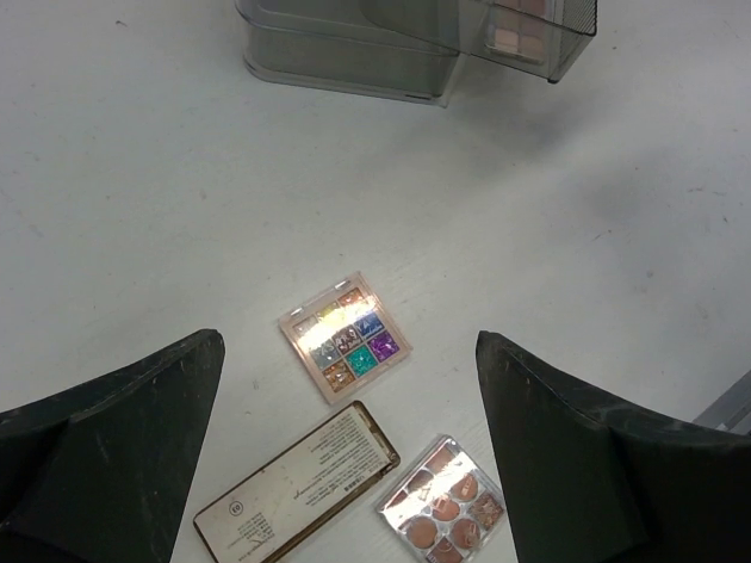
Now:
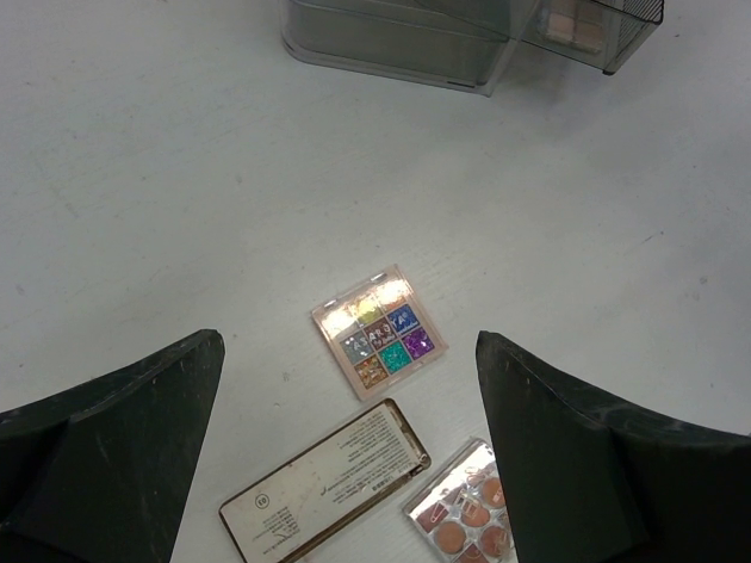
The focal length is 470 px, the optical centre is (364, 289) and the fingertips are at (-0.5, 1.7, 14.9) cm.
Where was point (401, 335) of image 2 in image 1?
[366, 338]
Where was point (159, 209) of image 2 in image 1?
[124, 227]
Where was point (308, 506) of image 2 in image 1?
[281, 510]
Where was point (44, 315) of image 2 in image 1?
[10, 336]
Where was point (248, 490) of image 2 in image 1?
[222, 498]
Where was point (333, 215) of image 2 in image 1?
[296, 226]
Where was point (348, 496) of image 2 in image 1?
[321, 498]
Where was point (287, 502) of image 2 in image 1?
[261, 508]
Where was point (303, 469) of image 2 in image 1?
[275, 474]
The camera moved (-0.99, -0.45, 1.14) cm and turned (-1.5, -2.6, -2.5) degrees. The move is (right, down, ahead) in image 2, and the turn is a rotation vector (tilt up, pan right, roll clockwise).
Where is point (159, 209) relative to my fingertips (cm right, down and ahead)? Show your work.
Match in image 1: (124, 227)
Lens distortion: small
With the camera's turn undone = (124, 227) rotated by (1.5, 2.6, 2.5) degrees = (153, 206)
Shift in x = 153 - 159 = -6 px, too small to triangulate
Estimated depth ≈ 34.1 cm
Right of the camera ≈ -15.0 cm
Down from the camera ≈ -5.9 cm
Offset = (right, down, depth) - fingertips = (-15.0, -5.9, 34.1) - (-0.5, 1.7, 14.9) = (-14.5, -7.6, 19.2) cm
Is that point where the fingertips would close? no
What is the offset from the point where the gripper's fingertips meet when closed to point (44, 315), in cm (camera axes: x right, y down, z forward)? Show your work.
Match in image 1: (10, 336)
Lens distortion: small
With the camera's turn undone = (10, 336) rotated by (1.5, 2.6, 2.5) degrees = (42, 308)
Shift in y = 308 - 315 = -7 px, too small to triangulate
Estimated depth ≈ 31.4 cm
Right of the camera ≈ -21.7 cm
Down from the camera ≈ 1.8 cm
Offset = (right, down, depth) - fingertips = (-21.7, 1.8, 31.4) - (-0.5, 1.7, 14.9) = (-21.2, 0.1, 16.5) cm
Is that point where the fingertips would close? no
